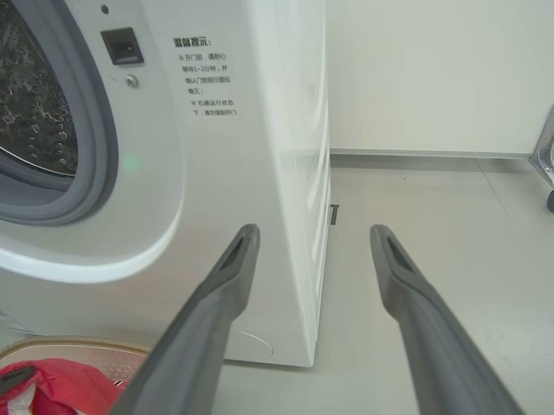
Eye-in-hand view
Input: Please report the distance between the lens and the white panel at (425,74).
A) 94 cm B) 65 cm C) 134 cm
Output: B
Input: Distance of point (340,150) from the lens?
A) 18 cm B) 40 cm C) 9 cm D) 85 cm
Output: D
Input: Compared with point (309,223), is point (532,45) closer to the camera?
A) No B) Yes
Output: A
